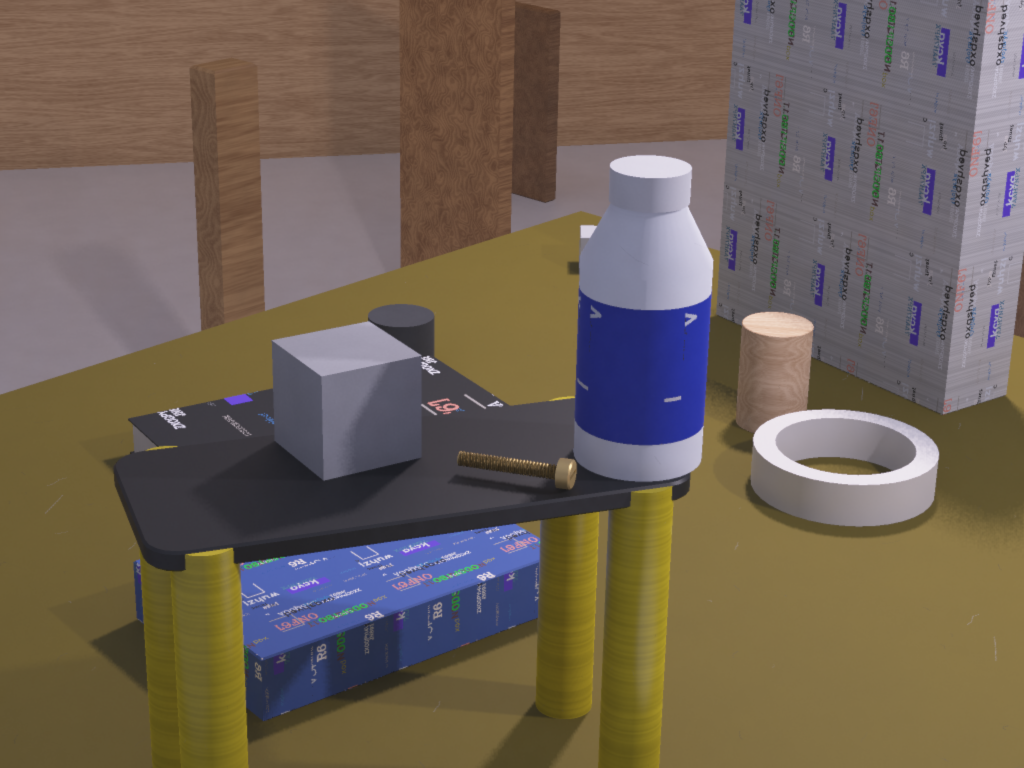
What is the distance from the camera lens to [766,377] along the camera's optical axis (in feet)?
3.690

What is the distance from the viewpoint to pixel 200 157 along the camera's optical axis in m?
2.864

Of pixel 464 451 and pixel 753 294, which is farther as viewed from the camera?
pixel 753 294

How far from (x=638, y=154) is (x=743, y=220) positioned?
336.4 cm

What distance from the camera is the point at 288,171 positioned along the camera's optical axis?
14.534 feet

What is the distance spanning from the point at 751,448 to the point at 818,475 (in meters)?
0.093

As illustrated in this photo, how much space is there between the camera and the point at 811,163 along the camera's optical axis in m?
1.216

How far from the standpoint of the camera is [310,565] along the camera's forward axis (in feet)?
2.995

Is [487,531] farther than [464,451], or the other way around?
[487,531]

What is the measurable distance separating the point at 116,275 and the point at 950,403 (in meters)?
2.790

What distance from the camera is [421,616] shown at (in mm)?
885

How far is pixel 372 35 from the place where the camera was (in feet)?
14.659

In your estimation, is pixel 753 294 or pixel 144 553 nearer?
pixel 144 553

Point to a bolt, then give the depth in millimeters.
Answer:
[523, 467], 737 millimeters

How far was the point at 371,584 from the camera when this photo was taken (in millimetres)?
897

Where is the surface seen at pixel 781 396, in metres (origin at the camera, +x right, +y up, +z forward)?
(0.154, -0.007, 1.128)

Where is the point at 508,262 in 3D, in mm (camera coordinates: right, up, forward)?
(-3, 87, 1416)

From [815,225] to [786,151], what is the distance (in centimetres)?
5.0
